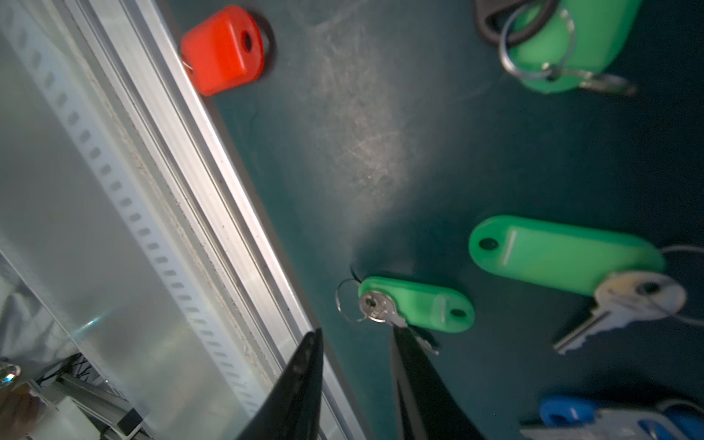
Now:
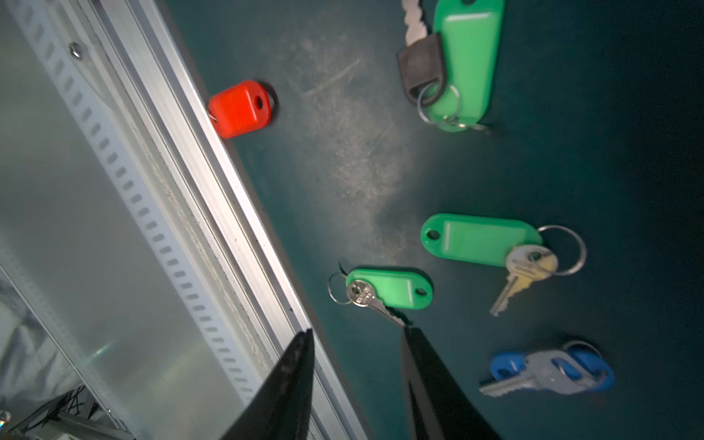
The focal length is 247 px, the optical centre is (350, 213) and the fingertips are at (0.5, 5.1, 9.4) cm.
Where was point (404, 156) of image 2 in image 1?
[455, 130]
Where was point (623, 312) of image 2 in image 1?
out of view
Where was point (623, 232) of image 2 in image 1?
out of view
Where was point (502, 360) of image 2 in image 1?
[559, 406]
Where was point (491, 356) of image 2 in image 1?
[542, 398]
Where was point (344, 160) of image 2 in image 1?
[367, 132]
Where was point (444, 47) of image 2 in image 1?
out of view
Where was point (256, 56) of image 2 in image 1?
out of view
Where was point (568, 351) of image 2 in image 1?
[666, 414]
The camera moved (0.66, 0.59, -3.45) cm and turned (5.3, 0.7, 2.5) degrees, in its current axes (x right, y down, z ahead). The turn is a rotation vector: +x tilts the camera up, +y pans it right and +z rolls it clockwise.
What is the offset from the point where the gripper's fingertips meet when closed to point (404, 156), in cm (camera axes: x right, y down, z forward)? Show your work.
Same point in image 1: (455, 130)
Lens distortion: small
Corrected for the turn = (455, 130) rotated by (-5.3, -0.7, -2.5) degrees = (446, 151)
Disparity in x = 446 - 404 = 42 px
Pixels from centre = 446 - 350 = 96 px
Depth = (focal length * move right - pixels from centre * move ahead) / disparity = (247 * 0.66 - 96 * (-3.45)) / 42 = (163.02 - (-331.2)) / 42 = 494.22 / 42 = 11.8 cm
Right of the camera: about 2.6 cm
Down from the camera: about -2.5 cm
From the fingertips = (right, down, depth) - fingertips = (2.6, -2.5, 11.8) - (0.5, 5.1, 9.4) = (2.1, -7.6, 2.4) cm
Between the fingers? no
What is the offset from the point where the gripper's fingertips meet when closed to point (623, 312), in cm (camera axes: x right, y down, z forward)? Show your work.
Same point in image 1: out of view, so can't triangulate
Estimated depth: about 10.2 cm
Right of the camera: about 11.3 cm
Down from the camera: about 3.9 cm
From the fingertips = (right, down, depth) - fingertips = (11.3, 3.9, 10.2) - (0.5, 5.1, 9.4) = (10.8, -1.2, 0.8) cm
Between the fingers? no
